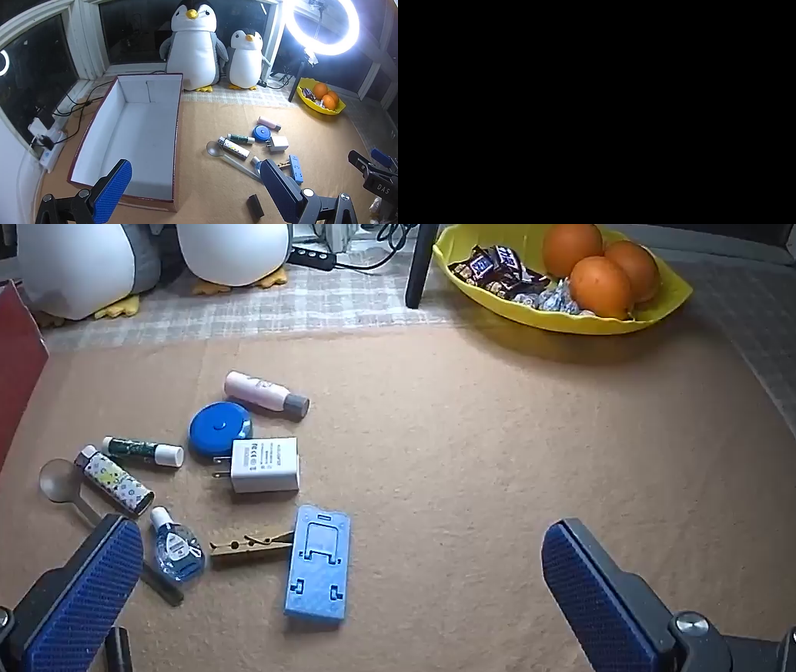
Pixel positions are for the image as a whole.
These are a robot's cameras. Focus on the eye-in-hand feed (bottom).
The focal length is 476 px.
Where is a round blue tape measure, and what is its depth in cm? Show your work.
Position in the image: (218, 430)
Edge pixels: (195, 453), (242, 407)
Apparent size = √((242 − 195)² + (453 − 407)²) = 66 px
Real size ≈ 5.3 cm
Depth = focal length × real size ÷ apparent size = 476 × 5.3 ÷ 66 = 38.2 cm
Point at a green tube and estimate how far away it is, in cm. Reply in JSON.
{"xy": [142, 452], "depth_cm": 34.8}
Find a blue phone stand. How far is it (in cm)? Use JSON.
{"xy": [318, 571], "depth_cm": 28.1}
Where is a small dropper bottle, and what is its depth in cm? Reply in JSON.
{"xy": [176, 544], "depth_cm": 28.9}
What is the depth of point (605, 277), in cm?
42.0
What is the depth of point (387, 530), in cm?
31.3
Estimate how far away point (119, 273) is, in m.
0.470
